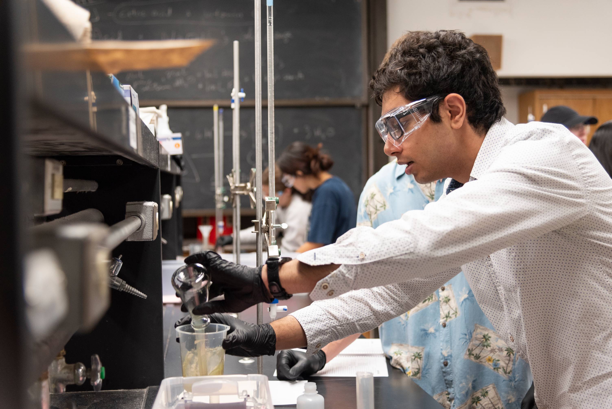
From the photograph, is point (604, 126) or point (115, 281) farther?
point (604, 126)

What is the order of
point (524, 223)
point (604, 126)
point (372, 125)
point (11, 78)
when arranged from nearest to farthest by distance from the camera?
point (11, 78), point (524, 223), point (604, 126), point (372, 125)

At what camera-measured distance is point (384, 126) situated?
1.38 m

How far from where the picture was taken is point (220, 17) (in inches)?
188

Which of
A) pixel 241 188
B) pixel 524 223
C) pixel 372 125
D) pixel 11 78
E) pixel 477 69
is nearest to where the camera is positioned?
pixel 11 78

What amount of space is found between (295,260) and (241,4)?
14.0ft

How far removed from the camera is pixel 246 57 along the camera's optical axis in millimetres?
4746

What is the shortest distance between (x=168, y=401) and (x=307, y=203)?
2829 millimetres

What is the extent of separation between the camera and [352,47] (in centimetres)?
480

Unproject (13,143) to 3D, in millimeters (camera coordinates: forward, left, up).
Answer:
(385, 217, 45)

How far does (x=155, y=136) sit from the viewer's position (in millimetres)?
1338

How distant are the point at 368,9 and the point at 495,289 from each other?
12.9ft

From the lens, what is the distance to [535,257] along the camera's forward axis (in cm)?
120

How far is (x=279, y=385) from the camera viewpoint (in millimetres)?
1383

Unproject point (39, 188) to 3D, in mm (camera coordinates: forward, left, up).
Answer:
(604, 310, 18)

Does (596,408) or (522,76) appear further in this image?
(522,76)

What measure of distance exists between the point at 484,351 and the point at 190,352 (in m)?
1.04

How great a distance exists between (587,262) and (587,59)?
14.9 ft

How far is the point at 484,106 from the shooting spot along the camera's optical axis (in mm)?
1342

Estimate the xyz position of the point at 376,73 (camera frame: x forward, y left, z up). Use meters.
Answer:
(1.47, -0.20, 0.37)

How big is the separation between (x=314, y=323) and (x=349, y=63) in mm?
3849

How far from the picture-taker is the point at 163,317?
208 centimetres
